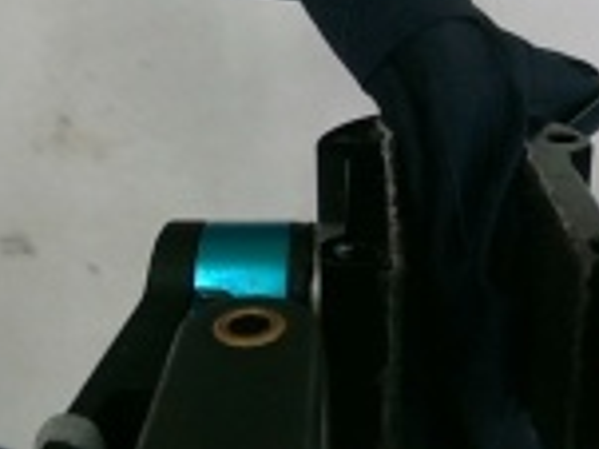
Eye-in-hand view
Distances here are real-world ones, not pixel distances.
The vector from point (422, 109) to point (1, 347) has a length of 16.4 centimetres.
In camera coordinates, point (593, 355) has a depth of 7.4 centimetres.
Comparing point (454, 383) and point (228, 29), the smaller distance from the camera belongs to point (454, 383).
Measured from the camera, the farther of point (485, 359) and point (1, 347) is point (1, 347).
